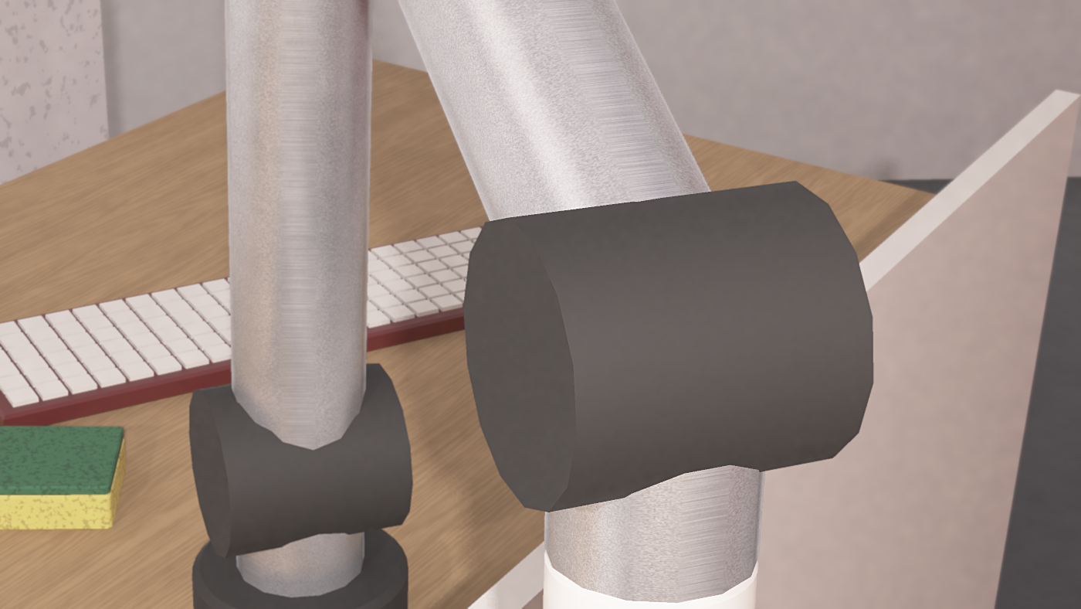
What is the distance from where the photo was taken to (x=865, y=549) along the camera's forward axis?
1338 millimetres

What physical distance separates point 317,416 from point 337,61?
186 mm

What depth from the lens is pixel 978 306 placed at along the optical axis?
143.6 centimetres

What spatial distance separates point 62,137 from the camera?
6.770 ft

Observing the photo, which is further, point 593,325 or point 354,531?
point 354,531

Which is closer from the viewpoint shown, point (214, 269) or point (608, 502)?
point (608, 502)

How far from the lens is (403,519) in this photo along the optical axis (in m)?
1.01

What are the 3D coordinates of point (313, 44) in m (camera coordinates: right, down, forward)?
(-0.101, -0.115, 0.861)

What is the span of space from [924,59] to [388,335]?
2.95 m

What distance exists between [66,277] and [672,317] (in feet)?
3.14

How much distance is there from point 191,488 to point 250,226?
0.977 ft

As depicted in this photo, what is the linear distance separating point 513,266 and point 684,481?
0.261ft

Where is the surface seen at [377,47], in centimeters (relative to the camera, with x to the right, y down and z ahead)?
(-32.9, -51.7, 390.6)

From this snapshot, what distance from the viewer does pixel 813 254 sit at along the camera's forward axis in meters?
0.56

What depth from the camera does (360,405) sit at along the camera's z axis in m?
0.98

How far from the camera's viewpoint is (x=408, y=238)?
1.50 meters

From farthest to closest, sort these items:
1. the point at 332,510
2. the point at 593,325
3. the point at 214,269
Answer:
the point at 214,269, the point at 332,510, the point at 593,325

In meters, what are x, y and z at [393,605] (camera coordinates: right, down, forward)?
(-0.077, 0.157, 1.013)

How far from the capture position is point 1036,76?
4140mm

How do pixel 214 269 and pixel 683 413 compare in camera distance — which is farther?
pixel 214 269

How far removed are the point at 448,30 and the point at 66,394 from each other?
67.6cm

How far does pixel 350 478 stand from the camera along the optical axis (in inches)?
38.23

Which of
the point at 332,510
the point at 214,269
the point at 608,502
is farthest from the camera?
the point at 214,269
